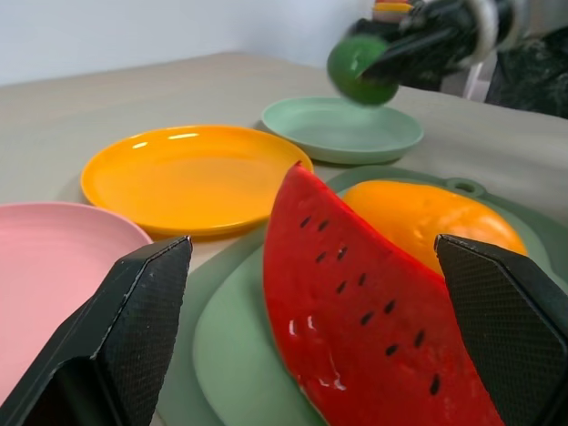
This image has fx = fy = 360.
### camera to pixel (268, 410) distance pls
Relative to the camera, pixel (268, 410) sits at a depth of 15.0 centimetres.

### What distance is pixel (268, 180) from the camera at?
Pixel (268, 180) is at a depth of 33.1 centimetres.

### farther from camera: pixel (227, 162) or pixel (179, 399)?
Of pixel (227, 162) and pixel (179, 399), the more remote from the camera is pixel (227, 162).

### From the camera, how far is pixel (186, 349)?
In camera coordinates, pixel (186, 349) has a depth of 17.4 centimetres.

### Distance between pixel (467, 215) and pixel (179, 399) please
The vector from pixel (467, 215) to pixel (179, 399) has a length of 17.3 centimetres.

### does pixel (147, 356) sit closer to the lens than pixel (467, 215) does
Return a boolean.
True

